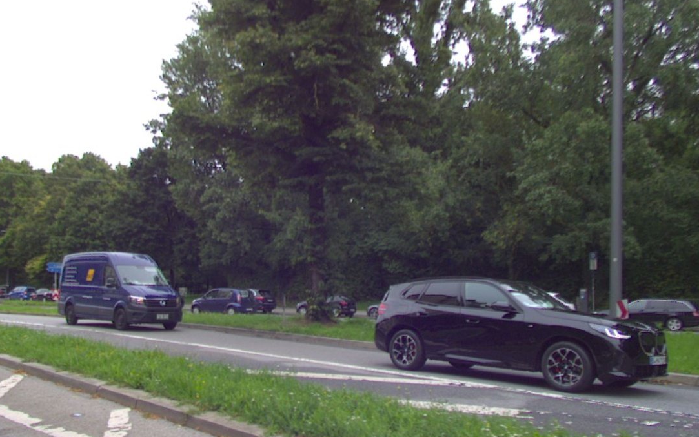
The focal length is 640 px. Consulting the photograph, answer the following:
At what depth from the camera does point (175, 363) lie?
26.7 feet

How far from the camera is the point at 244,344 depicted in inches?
626

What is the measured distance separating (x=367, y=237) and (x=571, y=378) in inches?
1600

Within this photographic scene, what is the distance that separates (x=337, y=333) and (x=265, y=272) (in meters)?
37.0

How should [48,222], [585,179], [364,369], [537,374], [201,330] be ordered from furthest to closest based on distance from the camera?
[48,222] → [585,179] → [201,330] → [364,369] → [537,374]

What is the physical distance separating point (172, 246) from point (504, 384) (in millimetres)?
54146

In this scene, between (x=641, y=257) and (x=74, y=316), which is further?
(x=641, y=257)

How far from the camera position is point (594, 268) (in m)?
39.5

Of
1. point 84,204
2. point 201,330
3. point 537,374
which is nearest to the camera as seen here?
point 537,374

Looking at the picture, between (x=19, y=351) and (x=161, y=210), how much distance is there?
51783mm

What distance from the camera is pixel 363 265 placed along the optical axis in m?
50.3

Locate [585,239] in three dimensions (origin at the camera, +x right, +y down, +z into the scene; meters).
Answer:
(13.34, 1.27, 39.42)

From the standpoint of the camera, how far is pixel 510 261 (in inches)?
1799

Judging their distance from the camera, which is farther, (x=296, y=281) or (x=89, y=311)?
(x=296, y=281)

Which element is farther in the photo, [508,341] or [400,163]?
[400,163]

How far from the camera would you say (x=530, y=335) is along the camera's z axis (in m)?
10.1

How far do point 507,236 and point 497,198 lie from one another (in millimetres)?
5005

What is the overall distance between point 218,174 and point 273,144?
116 ft

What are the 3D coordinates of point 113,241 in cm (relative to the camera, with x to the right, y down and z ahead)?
(-2278, 206, 5969)

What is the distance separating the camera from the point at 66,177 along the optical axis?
7615 centimetres

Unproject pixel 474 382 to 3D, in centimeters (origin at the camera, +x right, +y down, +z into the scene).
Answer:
(185, 241, 994)

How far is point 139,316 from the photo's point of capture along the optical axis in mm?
19935

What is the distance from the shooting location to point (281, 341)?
56.1 feet
